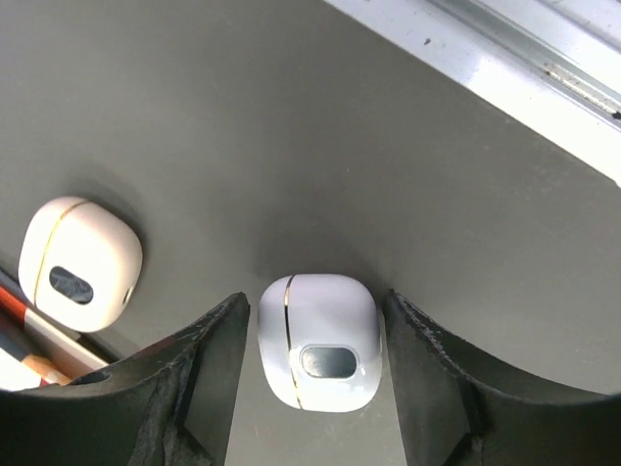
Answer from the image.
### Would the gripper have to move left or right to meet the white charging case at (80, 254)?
left

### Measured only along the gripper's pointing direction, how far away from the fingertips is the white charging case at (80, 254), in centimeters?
1.4

